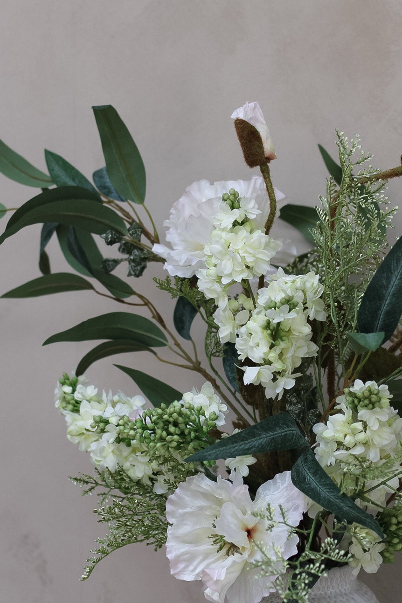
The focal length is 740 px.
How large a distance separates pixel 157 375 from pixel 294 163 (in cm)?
36

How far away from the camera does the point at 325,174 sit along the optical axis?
3.27ft

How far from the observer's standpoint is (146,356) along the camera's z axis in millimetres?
1075

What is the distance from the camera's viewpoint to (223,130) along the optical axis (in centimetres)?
105

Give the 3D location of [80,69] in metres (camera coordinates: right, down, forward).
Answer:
(-0.18, -0.35, 1.14)

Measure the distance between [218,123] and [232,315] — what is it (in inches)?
17.2

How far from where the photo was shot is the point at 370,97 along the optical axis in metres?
0.97

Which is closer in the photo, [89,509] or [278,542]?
[278,542]

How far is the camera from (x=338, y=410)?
0.71 meters

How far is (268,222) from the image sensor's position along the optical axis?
74 centimetres

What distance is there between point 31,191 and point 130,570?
60cm

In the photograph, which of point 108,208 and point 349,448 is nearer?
point 349,448

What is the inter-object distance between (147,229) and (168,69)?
0.90ft

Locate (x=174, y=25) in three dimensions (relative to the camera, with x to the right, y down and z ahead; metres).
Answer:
(-0.04, -0.40, 1.08)

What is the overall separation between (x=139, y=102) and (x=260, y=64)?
19 cm

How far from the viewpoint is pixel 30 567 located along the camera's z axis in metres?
1.16

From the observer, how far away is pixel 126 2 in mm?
1103

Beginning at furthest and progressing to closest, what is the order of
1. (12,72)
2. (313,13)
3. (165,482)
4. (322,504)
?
(12,72) > (313,13) > (165,482) > (322,504)

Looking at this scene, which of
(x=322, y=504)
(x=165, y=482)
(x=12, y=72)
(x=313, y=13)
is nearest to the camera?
(x=322, y=504)

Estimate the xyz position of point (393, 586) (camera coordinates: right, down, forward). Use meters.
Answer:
(0.25, 0.37, 0.93)

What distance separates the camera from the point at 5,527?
1.18 meters

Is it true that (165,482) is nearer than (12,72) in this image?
Yes

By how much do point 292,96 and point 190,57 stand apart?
166 mm
